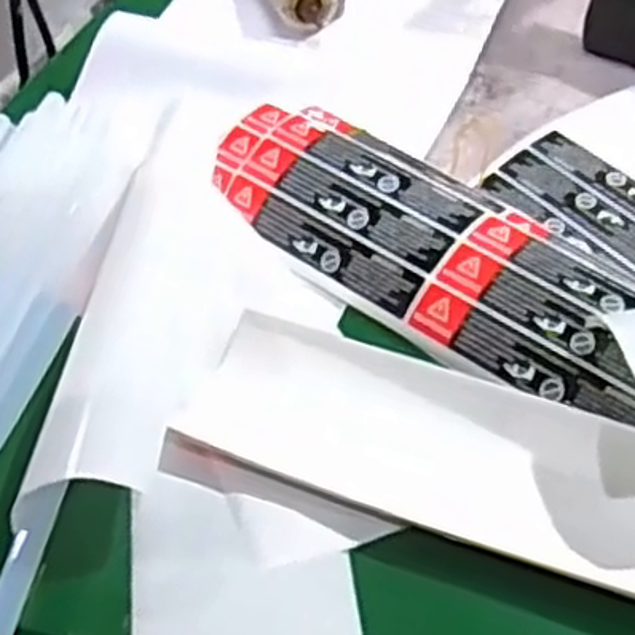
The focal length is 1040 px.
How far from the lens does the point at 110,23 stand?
63.2cm

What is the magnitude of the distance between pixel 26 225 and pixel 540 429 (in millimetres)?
253

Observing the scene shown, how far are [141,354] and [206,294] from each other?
4.6 centimetres

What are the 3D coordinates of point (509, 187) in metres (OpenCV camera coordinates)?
(0.098, -0.066, 0.520)

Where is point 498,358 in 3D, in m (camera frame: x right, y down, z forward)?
(0.077, 0.017, 0.440)

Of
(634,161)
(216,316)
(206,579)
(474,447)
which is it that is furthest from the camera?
(634,161)

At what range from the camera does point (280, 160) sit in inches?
20.27

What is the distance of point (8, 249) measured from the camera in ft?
1.564

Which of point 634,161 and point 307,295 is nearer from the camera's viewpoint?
point 307,295

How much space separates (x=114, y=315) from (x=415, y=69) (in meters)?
0.305

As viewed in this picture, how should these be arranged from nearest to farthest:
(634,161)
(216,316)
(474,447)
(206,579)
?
(206,579) < (474,447) < (216,316) < (634,161)

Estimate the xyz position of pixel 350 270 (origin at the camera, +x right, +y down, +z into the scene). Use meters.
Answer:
(0.015, -0.022, 0.479)

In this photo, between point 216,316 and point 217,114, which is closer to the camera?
point 216,316

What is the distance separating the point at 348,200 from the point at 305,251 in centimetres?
3.2

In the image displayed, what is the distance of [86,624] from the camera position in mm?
367

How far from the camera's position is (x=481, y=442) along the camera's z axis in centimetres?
41.7

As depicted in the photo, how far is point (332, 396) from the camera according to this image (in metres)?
0.438

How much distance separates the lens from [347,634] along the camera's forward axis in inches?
14.20

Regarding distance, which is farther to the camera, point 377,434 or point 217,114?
point 217,114

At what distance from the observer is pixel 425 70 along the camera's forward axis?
2.152 feet

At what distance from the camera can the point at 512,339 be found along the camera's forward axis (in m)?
0.441

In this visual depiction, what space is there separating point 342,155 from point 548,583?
0.756ft

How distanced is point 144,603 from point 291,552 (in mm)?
53
